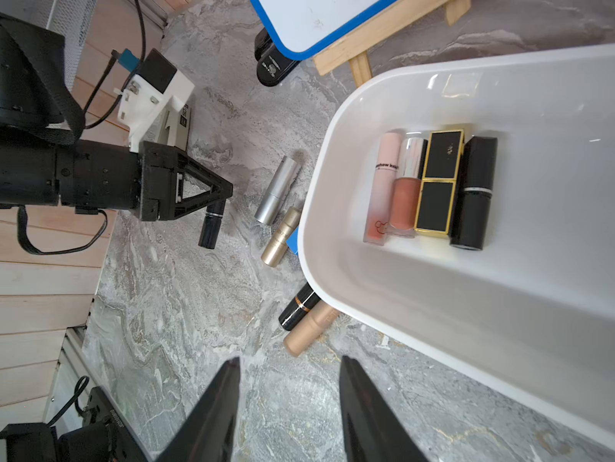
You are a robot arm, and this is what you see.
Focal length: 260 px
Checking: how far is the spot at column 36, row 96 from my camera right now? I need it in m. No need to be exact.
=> around 0.16 meters
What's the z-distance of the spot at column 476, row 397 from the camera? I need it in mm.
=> around 189 millimeters
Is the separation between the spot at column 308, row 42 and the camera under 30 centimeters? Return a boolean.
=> true
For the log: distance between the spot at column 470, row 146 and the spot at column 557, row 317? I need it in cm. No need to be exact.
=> around 12 centimeters
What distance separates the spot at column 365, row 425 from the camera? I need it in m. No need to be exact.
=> around 0.07 meters
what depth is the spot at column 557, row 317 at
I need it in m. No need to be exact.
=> around 0.17 meters
